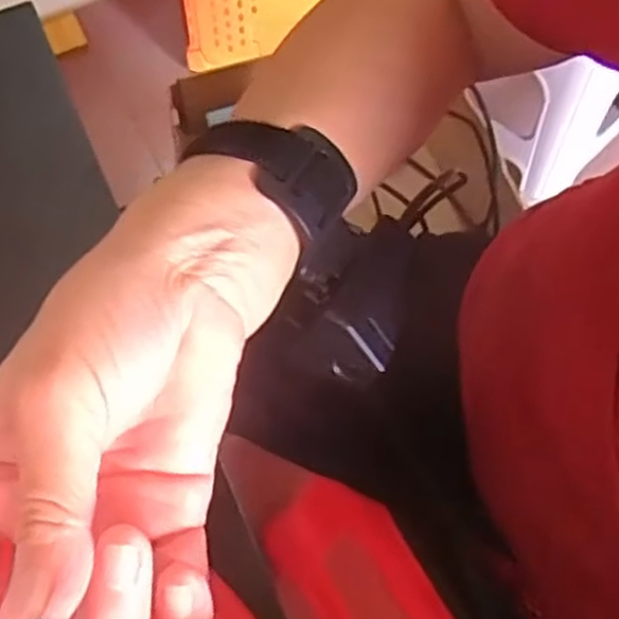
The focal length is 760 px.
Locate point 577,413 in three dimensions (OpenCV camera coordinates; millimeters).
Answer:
(117, 45, 377)

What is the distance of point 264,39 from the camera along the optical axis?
4.265 ft

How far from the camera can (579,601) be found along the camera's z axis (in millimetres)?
404

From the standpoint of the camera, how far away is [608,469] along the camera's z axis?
1.174 ft

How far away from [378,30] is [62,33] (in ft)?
1.873

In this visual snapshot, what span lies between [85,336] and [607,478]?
0.253m

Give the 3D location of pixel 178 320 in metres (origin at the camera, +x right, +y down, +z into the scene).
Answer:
(-0.039, 0.002, 0.218)

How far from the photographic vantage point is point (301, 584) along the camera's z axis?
900 millimetres

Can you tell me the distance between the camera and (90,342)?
198 mm

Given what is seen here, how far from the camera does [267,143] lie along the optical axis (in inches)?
10.32

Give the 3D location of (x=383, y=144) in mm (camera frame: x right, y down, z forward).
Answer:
(26, -66, 301)

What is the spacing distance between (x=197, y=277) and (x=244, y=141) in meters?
0.060

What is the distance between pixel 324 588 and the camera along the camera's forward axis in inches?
33.38

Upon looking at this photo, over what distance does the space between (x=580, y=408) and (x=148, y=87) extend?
1.071m

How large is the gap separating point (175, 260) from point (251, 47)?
3.854ft

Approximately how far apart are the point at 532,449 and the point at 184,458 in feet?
0.791

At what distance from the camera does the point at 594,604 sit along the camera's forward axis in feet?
1.287

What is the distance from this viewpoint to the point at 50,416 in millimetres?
187
